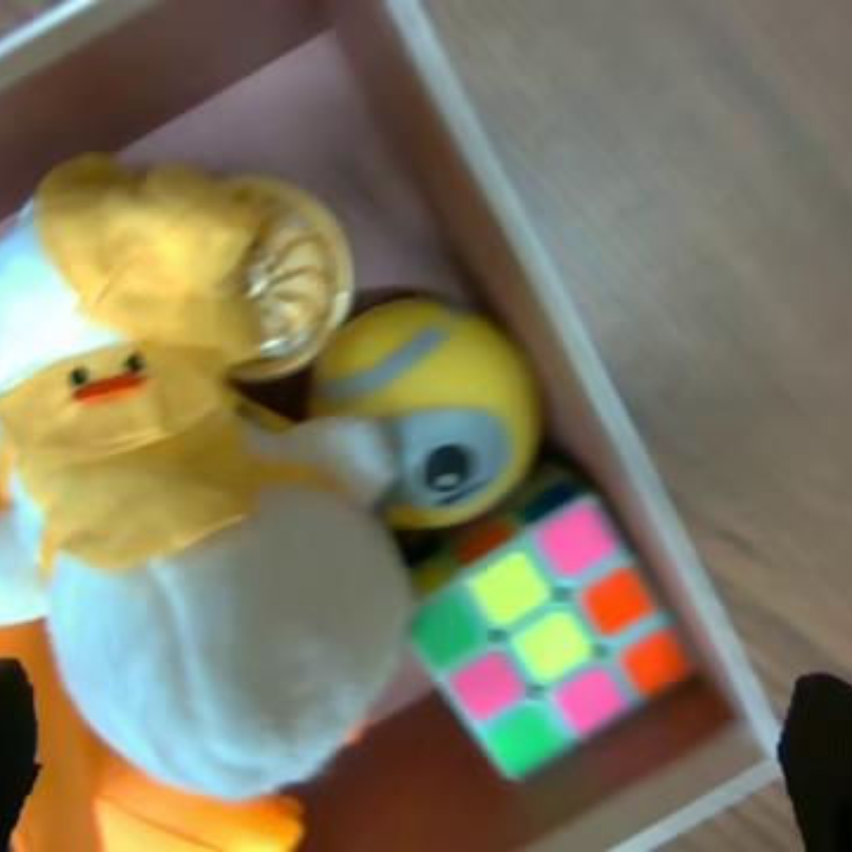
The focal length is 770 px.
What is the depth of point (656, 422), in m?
0.239
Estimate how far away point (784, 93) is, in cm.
22.2
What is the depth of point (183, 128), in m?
0.206
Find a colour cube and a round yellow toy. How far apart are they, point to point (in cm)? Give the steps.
Colour cube: at (550, 649), depth ≈ 18.6 cm
Round yellow toy: at (420, 368), depth ≈ 17.2 cm
Offset in the image plane ≈ 7.4 cm
Depth offset = 18.6 − 17.2 = 1.4 cm
Distance = √(offset in the image plane² + depth offset²) = √(7.4² + 1.4²) = 7.5 cm
